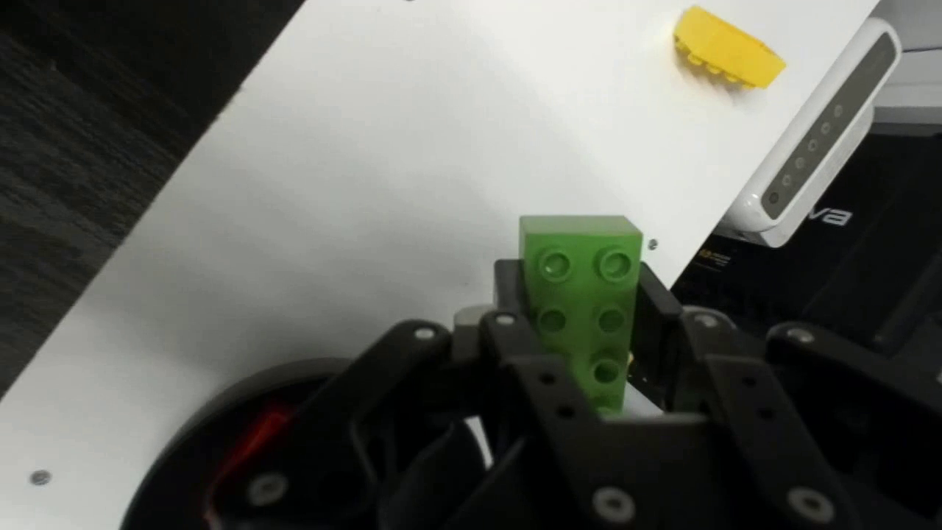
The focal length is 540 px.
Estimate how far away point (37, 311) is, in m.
0.963
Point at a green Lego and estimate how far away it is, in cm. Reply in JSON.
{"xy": [580, 249], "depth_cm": 14.6}
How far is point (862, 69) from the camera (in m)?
0.887
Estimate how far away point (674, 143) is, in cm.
36.0
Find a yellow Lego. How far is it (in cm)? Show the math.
Location: (717, 46)
Edges: (677, 25), (774, 78)
Apparent size = √((774 - 677)² + (78 - 25)²) = 111 px
Actual size ≈ 7.2 cm
Distance from the camera = focal length · actual size / apparent size = 540 · 7.2 / 111 = 35.0 cm
